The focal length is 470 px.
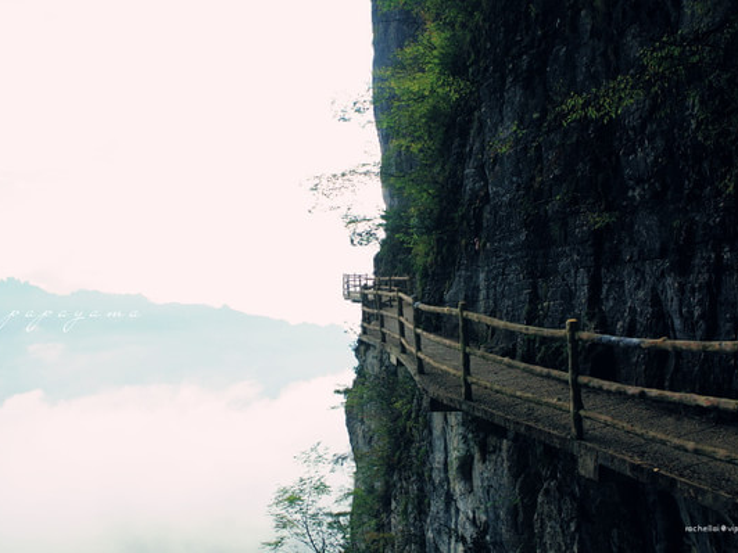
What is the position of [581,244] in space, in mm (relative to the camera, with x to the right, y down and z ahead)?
(3173, -475, 6964)

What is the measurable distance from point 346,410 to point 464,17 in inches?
728

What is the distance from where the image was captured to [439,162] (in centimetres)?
1156

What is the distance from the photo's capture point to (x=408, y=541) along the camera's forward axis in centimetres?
1196

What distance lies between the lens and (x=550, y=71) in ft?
25.5

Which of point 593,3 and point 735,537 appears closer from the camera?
point 735,537

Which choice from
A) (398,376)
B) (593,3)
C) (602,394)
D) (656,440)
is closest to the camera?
(656,440)

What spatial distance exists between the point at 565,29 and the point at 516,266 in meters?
3.92

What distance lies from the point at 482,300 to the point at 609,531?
467 cm

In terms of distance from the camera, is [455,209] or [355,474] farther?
[355,474]

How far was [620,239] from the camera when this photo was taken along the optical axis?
630 centimetres

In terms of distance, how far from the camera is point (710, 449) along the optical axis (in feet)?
10.8

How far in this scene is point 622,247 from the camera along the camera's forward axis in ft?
20.5

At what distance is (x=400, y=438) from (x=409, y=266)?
24.0 ft

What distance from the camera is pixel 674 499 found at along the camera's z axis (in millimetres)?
4734

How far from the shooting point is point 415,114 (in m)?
11.3

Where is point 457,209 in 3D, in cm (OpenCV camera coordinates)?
(202, -152, 1072)

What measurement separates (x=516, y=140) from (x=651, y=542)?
631 cm

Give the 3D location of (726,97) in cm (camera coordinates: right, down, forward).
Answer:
(365, -183, 476)

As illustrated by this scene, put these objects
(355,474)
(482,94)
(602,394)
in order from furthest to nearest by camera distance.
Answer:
(355,474) > (482,94) > (602,394)

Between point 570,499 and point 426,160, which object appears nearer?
point 570,499

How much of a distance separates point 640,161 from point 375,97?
31.6ft

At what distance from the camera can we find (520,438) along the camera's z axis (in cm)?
744
